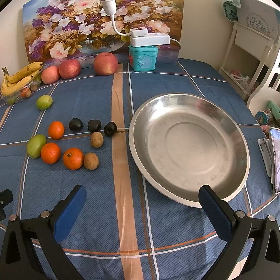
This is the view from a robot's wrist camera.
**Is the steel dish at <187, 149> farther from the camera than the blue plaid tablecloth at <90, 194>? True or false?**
true

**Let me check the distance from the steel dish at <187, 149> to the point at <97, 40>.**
43.4 cm

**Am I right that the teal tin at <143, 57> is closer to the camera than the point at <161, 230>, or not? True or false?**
false

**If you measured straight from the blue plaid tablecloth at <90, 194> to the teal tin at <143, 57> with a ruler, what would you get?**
37.1 cm

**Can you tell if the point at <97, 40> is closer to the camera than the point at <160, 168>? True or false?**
false

